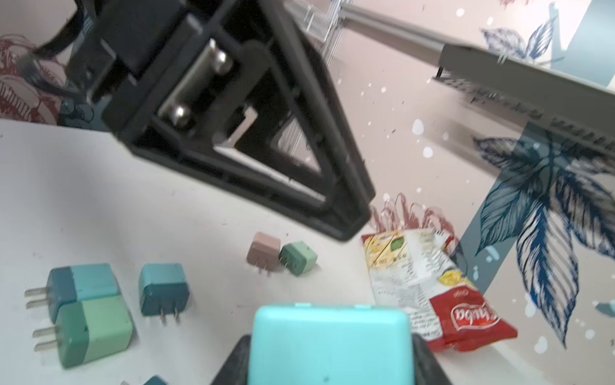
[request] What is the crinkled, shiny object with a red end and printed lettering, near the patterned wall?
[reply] It is a packet, which looks like a snack bag.
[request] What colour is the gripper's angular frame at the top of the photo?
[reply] The gripper's angular frame is black.
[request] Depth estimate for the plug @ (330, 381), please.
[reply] Roughly 7.9cm from the viewpoint.
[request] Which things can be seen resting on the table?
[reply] Plug adapters and a snack packet.
